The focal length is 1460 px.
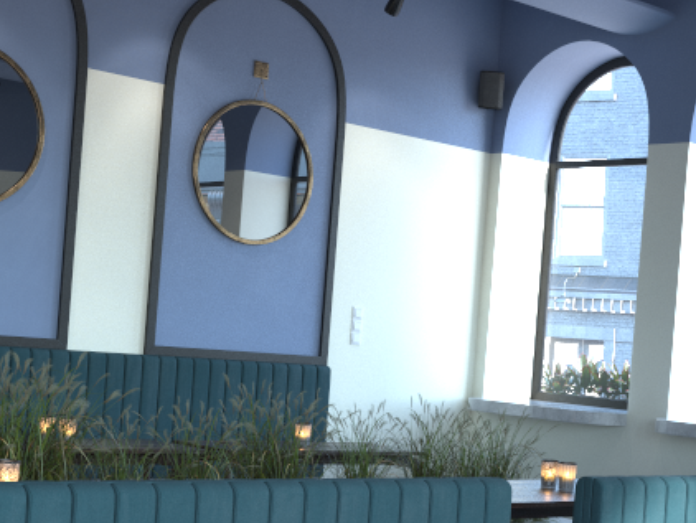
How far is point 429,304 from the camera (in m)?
9.79

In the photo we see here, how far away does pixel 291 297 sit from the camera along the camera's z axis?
29.8ft

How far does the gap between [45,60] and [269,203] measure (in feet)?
5.26

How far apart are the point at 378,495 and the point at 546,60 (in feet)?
20.8

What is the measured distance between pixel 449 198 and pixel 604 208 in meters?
1.07

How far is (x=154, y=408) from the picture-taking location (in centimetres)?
838

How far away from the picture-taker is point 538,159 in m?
10.3

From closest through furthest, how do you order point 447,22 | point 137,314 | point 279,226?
1. point 137,314
2. point 279,226
3. point 447,22

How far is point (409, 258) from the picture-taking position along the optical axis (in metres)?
9.67

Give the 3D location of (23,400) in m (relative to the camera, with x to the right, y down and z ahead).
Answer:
(-1.24, 0.54, 5.77)

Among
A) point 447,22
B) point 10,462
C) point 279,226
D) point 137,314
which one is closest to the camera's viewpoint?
point 10,462

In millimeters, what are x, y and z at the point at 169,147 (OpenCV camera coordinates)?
(-1000, -636, 8496)

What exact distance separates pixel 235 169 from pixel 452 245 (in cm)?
181

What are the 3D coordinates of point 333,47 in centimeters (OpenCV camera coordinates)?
(-8, -132, 923)

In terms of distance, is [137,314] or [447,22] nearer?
[137,314]

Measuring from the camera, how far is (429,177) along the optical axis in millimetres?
9774

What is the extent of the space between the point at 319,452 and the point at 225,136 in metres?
2.24

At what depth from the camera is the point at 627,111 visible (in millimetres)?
9847

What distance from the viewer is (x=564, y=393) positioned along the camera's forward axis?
10035 millimetres

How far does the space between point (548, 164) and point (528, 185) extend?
25cm

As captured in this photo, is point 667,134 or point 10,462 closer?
point 10,462

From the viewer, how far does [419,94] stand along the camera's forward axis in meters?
9.71

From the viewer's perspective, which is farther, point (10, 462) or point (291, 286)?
point (291, 286)
